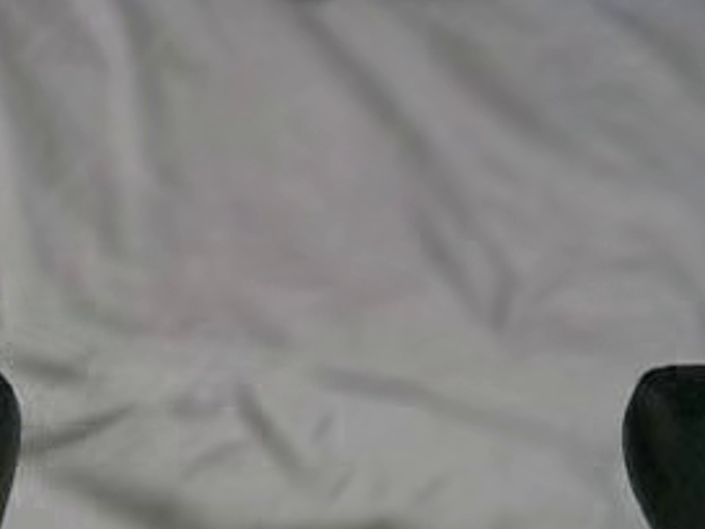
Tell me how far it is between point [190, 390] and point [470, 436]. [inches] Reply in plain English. The distance is about 4.6 in.
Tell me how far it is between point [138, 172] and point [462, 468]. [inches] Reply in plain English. The distance is about 14.6 in.
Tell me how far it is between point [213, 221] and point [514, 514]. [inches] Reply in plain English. The distance is about 12.7 in.
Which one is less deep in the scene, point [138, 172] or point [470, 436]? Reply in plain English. Point [470, 436] is in front.
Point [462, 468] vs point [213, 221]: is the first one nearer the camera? yep
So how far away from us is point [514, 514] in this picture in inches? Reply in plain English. About 15.2 in.
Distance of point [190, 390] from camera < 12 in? nope
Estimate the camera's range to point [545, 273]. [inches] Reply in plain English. It's about 23.3 in away.
